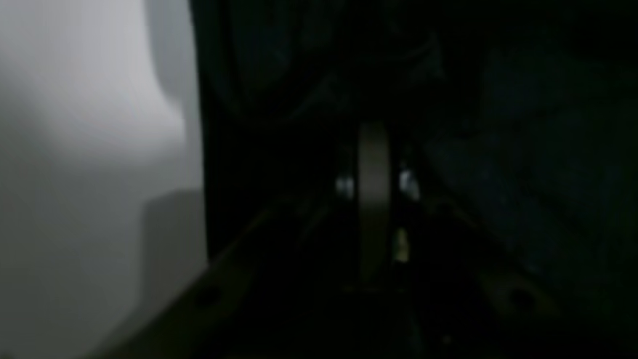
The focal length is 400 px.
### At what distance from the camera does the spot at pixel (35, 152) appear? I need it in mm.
About 124 mm from the camera.

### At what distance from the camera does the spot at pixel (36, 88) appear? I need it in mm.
About 118 mm from the camera.

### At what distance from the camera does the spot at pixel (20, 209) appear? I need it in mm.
About 128 mm from the camera.

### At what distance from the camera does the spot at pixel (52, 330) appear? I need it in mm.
About 137 mm from the camera.

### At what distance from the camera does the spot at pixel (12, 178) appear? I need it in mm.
About 126 mm from the camera.

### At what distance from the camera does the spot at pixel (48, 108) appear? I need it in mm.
About 120 mm from the camera.

